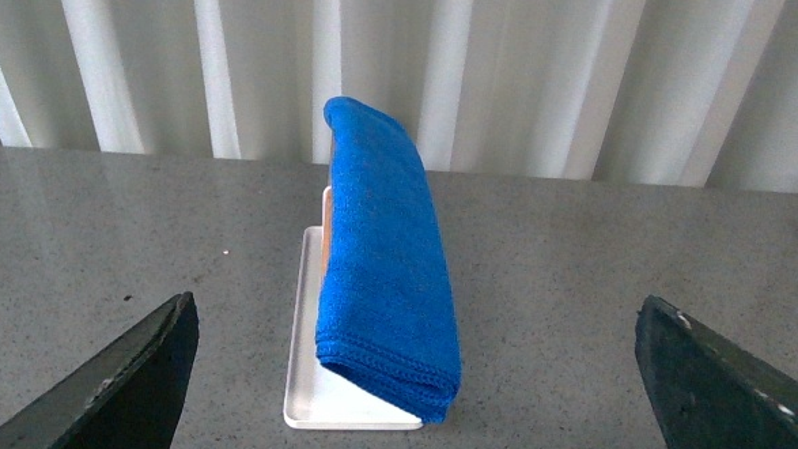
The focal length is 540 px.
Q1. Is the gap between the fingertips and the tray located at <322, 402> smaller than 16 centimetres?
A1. No

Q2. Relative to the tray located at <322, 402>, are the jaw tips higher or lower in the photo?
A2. In the photo, the jaw tips appear higher than the tray located at <322, 402>.

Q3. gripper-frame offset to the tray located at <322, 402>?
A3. It's 39 millimetres to the left, 271 millimetres down and 207 millimetres forward.

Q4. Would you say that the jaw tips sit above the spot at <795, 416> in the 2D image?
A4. Yes.

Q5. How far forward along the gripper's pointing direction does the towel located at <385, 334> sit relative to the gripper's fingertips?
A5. It's 154 millimetres.

